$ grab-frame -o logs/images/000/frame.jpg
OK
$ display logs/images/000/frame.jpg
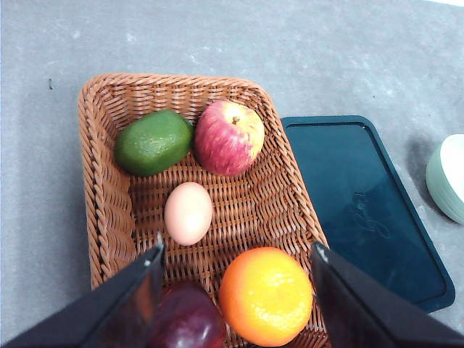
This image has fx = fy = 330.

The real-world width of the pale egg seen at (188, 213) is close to 1.7 inches.
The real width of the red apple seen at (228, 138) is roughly 2.7 inches.
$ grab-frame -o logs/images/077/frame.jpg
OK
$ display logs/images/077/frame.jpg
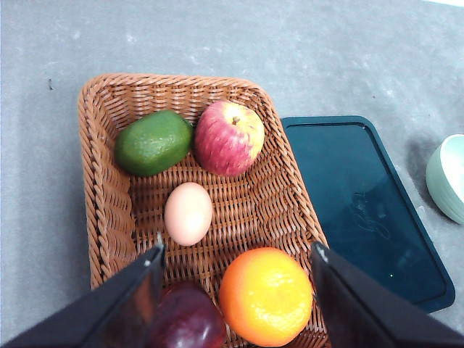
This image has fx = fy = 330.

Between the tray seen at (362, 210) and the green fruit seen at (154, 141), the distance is 10.6 inches.
